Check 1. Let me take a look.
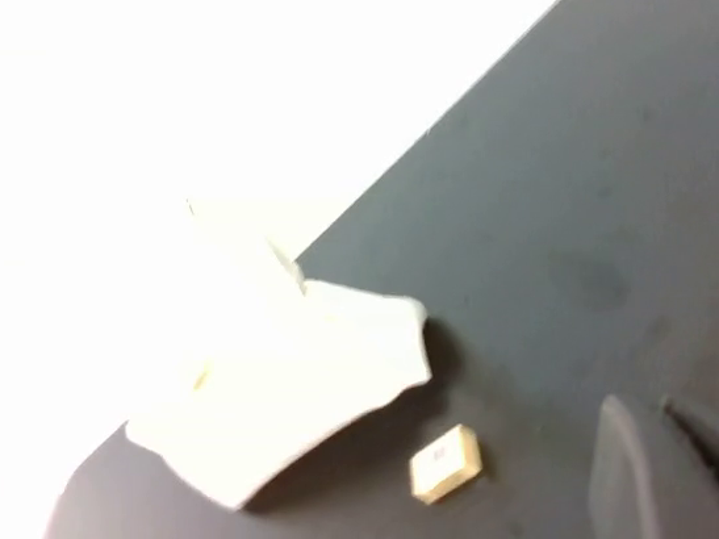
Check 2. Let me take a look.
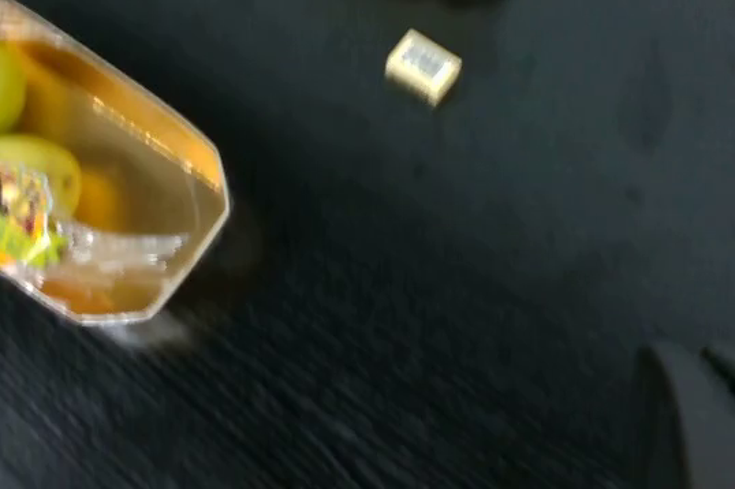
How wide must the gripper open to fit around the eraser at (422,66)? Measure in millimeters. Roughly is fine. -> 37
